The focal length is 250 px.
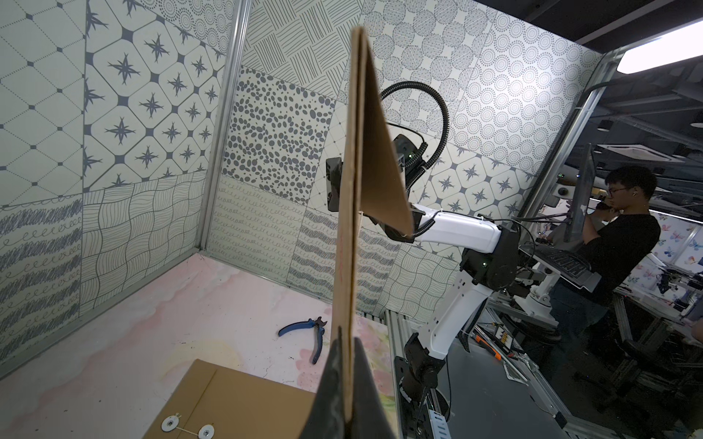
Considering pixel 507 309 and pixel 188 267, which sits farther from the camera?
pixel 507 309

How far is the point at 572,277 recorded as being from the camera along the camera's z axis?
0.705m

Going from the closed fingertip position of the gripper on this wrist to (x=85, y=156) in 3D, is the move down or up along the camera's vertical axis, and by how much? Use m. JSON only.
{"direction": "up", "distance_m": 0.148}

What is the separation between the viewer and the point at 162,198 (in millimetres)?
670

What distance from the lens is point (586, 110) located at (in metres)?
0.691

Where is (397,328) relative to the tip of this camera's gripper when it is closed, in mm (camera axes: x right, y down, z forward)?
(175, 321, 757)

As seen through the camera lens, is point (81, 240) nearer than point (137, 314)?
Yes

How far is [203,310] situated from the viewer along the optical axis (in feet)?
2.131

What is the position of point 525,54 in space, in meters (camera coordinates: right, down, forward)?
(0.500, -0.416, 0.686)

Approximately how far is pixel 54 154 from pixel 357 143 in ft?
1.959

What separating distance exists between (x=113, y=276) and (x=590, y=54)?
1355 mm

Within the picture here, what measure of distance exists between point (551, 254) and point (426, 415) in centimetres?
61.1

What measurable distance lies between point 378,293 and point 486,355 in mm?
420

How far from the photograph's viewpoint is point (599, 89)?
0.675 meters

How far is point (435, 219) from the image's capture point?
1.472ft

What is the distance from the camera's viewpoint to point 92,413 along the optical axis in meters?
0.398

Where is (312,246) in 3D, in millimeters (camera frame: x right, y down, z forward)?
(-124, 111, 897)

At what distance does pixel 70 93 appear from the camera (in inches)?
15.78

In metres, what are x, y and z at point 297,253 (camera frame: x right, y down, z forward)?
(-0.181, 0.137, 0.910)

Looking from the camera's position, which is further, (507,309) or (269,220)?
(507,309)

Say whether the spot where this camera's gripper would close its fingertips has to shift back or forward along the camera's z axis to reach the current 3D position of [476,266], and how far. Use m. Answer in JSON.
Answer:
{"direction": "forward", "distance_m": 0.413}

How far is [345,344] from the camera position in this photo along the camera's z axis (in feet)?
0.247

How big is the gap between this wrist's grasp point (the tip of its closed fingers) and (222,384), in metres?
0.551

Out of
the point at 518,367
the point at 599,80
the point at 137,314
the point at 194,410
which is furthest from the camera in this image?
the point at 518,367

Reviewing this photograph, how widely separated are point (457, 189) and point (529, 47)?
1.327ft

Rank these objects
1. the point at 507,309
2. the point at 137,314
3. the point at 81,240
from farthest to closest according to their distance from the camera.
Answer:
the point at 507,309 → the point at 137,314 → the point at 81,240

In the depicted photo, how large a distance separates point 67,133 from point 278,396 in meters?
0.593
